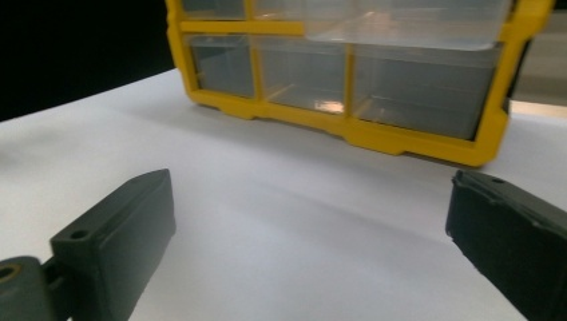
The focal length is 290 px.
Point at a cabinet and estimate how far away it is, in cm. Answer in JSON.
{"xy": [348, 74], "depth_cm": 28.5}
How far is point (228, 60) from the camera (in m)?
0.378
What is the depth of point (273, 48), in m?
0.316
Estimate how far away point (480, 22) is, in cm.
14.7
